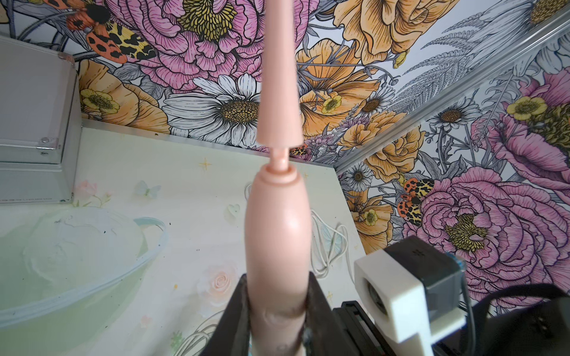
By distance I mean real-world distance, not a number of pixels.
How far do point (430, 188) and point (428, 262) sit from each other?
700 mm

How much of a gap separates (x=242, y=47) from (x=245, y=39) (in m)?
0.014

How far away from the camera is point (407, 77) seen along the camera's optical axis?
1.796 feet

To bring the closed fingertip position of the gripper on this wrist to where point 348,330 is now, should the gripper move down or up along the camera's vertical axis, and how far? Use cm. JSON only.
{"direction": "down", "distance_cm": 6.3}

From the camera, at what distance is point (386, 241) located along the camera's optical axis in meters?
0.761

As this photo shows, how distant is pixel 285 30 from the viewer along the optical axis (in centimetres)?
6.1

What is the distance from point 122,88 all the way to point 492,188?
92.8 cm

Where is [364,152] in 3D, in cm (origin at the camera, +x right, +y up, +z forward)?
(36.4, 7.8, 84.8)

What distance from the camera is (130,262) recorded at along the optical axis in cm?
35.3

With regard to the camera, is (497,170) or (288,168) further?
(497,170)

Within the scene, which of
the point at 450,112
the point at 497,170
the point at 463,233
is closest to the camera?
the point at 497,170

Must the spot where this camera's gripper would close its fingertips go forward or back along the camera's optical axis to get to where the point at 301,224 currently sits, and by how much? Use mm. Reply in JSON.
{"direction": "back", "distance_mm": 28}

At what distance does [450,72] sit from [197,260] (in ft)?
2.648

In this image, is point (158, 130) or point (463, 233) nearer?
point (158, 130)

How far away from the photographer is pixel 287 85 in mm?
62

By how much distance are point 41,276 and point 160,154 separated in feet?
0.870

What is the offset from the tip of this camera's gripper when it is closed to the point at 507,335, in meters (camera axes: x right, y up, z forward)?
(0.152, -0.052, 0.038)

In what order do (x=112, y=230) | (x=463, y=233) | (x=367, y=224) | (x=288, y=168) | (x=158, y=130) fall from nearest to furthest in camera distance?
(x=288, y=168) < (x=112, y=230) < (x=158, y=130) < (x=463, y=233) < (x=367, y=224)

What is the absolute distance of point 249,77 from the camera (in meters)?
0.434

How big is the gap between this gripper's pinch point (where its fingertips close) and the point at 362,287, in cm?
6.2

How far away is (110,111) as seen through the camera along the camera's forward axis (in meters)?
0.428

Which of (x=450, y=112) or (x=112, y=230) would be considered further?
(x=450, y=112)

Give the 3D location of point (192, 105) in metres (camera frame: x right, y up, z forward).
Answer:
(-0.200, 0.144, 0.463)

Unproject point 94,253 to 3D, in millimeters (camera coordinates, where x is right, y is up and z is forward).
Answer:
(-305, -126, 331)

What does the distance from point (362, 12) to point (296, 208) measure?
1.476 feet

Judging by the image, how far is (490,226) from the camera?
0.546m

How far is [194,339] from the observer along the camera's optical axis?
357 millimetres
